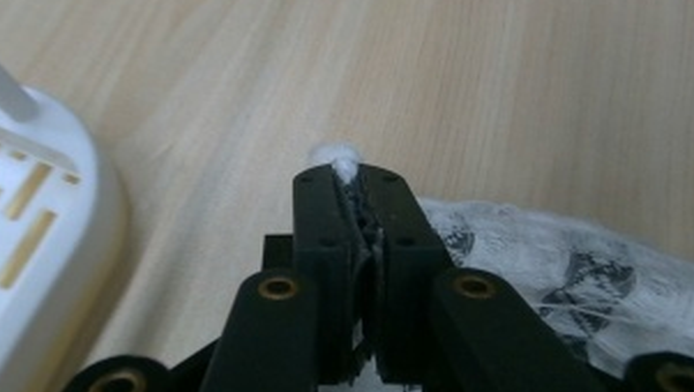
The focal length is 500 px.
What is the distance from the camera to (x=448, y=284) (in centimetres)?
7.3

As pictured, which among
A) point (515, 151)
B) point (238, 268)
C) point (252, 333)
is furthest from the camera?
point (515, 151)

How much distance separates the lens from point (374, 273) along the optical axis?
8.3 cm

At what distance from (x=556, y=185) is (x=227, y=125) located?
0.102 meters

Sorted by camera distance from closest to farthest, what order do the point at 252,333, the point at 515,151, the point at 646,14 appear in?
the point at 252,333, the point at 515,151, the point at 646,14

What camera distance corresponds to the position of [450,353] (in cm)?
6.5

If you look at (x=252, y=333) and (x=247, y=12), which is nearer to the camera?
(x=252, y=333)

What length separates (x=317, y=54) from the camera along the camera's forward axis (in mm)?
165

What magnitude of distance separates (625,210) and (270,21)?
0.415 ft

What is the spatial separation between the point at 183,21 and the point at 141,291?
0.302ft

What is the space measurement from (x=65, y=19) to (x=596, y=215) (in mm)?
183

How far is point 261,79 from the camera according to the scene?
16.0cm

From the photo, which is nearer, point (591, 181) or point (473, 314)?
point (473, 314)

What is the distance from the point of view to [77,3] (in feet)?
0.542

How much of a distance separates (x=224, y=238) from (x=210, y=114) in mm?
41

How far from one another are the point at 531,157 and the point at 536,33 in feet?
0.158

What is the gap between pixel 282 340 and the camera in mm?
61

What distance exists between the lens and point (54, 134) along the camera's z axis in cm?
12.0

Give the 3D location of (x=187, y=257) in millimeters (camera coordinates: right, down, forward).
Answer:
(-45, 17, 138)

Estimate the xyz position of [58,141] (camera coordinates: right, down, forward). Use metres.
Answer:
(-0.073, -0.014, 0.120)

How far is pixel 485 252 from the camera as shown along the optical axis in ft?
0.384

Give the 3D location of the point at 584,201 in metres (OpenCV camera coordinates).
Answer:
(0.070, 0.002, 0.154)

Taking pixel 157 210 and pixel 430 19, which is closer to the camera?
pixel 157 210
